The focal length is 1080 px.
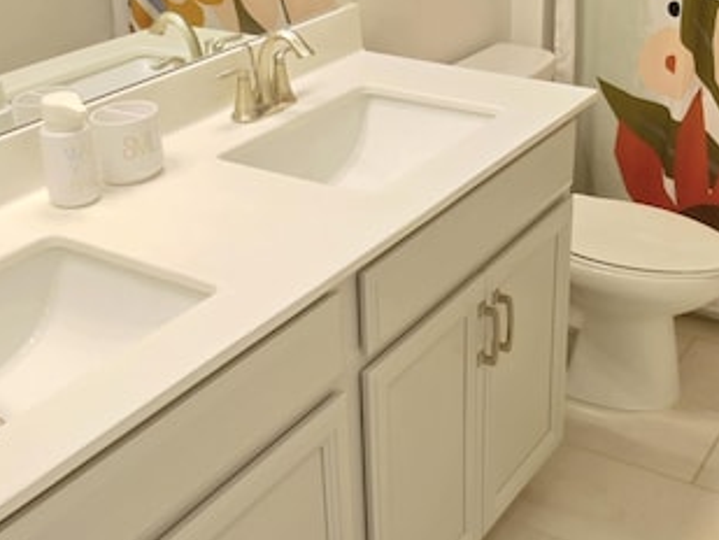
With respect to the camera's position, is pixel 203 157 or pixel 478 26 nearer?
pixel 203 157

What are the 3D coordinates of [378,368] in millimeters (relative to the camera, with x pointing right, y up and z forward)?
(27, -139, 1536)

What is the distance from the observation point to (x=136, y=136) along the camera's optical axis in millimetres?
1599

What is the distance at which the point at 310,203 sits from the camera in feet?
5.05

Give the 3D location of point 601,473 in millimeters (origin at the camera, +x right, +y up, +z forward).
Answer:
(525, -440, 2335)

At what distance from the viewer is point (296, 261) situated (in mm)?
1380

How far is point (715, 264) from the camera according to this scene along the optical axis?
2.30 metres

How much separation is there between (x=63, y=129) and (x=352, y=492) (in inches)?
25.5

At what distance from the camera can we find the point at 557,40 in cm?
272

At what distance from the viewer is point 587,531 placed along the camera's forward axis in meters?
2.17

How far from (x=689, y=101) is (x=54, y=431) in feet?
6.50

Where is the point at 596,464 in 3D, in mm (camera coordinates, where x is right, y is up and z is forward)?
(521, -425, 2364)

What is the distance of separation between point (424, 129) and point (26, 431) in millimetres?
1086

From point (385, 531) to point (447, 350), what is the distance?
29 centimetres

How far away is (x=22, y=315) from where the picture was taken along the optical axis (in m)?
1.44

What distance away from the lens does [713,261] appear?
231cm

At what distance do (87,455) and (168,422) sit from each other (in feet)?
0.40

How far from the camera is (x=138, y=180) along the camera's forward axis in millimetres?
1618

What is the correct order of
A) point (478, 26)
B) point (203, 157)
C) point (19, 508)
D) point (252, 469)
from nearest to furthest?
1. point (19, 508)
2. point (252, 469)
3. point (203, 157)
4. point (478, 26)

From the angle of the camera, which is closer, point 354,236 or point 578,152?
point 354,236

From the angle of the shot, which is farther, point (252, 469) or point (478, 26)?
point (478, 26)

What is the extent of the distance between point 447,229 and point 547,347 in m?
0.55

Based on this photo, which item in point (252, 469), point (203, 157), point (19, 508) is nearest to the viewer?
point (19, 508)
